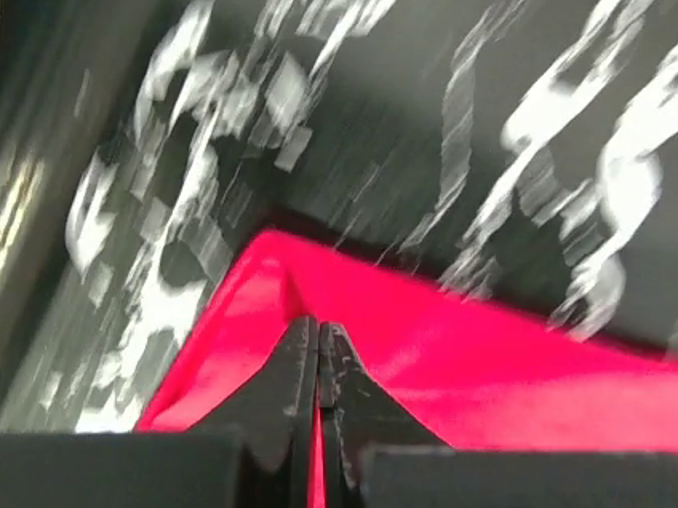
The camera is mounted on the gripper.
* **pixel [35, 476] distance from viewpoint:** 1.3 inches
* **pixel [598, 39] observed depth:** 8.3 inches
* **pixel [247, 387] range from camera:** 3.9 inches
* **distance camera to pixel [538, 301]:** 9.0 inches
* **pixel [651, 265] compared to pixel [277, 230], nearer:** pixel [277, 230]
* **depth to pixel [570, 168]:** 8.6 inches
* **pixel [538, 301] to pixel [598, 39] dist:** 3.6 inches
